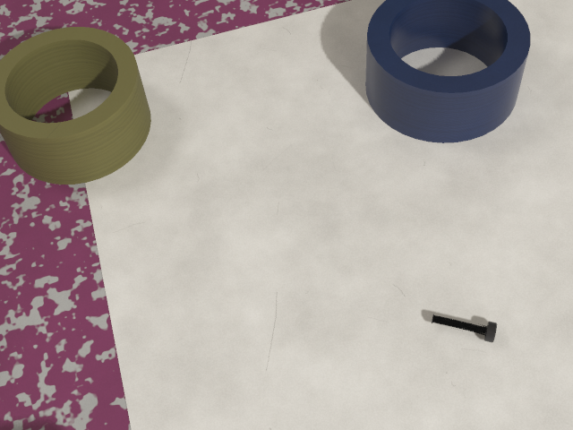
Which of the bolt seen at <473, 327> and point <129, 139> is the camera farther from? point <129, 139>
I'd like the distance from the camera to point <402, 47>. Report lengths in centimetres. 59.4
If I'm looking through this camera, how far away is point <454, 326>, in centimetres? 47.1
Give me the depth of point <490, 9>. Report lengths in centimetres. 55.9
